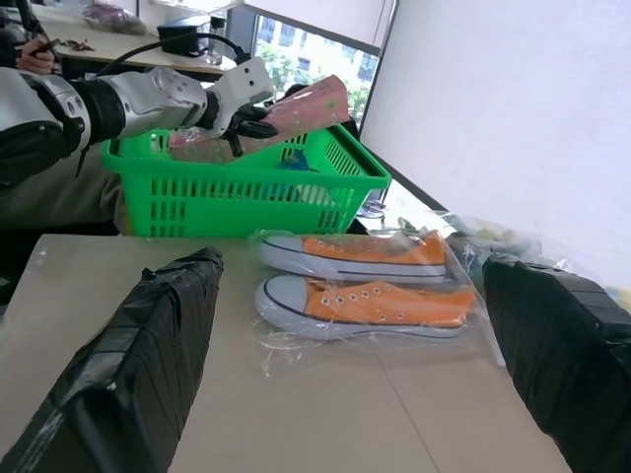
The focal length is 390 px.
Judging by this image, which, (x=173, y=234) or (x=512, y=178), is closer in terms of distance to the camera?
(x=173, y=234)

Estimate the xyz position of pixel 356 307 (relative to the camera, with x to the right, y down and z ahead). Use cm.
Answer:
(5.2, 8.0, 43.5)

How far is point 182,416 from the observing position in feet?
0.249

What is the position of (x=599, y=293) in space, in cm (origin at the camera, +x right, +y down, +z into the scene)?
(5.4, 1.1, 7.1)

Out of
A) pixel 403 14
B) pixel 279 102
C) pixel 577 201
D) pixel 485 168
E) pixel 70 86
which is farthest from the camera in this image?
pixel 403 14

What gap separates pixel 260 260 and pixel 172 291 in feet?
1.298

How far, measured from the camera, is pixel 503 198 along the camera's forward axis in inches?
34.94

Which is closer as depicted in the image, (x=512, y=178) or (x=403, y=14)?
(x=512, y=178)

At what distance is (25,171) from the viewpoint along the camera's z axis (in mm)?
296

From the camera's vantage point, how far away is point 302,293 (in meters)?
0.426

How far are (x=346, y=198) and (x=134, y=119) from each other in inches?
12.46

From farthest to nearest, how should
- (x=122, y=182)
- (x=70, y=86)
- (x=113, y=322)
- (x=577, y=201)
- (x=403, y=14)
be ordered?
(x=403, y=14) > (x=577, y=201) > (x=122, y=182) > (x=70, y=86) > (x=113, y=322)

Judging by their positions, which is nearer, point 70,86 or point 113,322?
point 113,322

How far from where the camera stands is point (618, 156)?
0.664 metres

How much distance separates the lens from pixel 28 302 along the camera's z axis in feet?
1.255

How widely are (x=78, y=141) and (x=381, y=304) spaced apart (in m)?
0.343

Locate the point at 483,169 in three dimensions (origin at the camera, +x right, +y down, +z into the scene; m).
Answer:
(0.422, -0.161, 0.938)

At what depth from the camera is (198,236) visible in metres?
0.538

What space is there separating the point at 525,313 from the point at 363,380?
34.4 cm

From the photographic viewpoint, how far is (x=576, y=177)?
0.733 m

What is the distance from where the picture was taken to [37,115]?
11.27 inches

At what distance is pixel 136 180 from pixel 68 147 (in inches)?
4.95

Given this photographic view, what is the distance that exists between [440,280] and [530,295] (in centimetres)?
43.7
